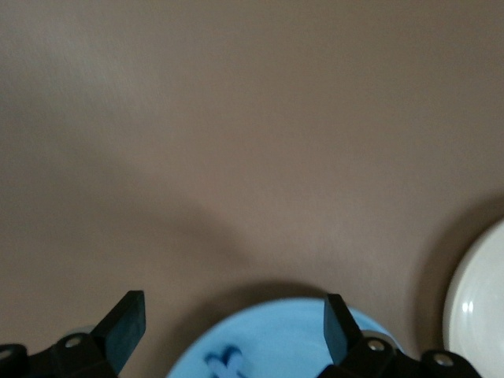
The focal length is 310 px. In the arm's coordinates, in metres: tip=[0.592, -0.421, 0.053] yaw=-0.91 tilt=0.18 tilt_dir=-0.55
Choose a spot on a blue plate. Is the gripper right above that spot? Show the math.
Blue plate: at (299, 335)
Where the gripper would land: (226, 275)
Offset right in the picture ≈ 0.053 m
Offset up in the picture ≈ -0.048 m
Picture right, in the arm's axes = (cos(yaw), sin(yaw)) = (cos(-0.91), sin(-0.91)) = (0.614, -0.790)
Picture up, in the arm's axes = (-sin(yaw), cos(yaw)) = (0.790, 0.614)
Move = offset right × picture right + offset up × picture up = 0.053 × (0.614, -0.790) + (-0.048) × (0.790, 0.614) = (-0.005, -0.071) m
Target = tip + move = (0.592, -0.421) + (-0.005, -0.071) = (0.587, -0.492) m
Distance to move = √((-0.005)² + (-0.071)²) = 0.071 m
Lined up (within 0.02 m)? 0.071 ≥ 0.02, so no
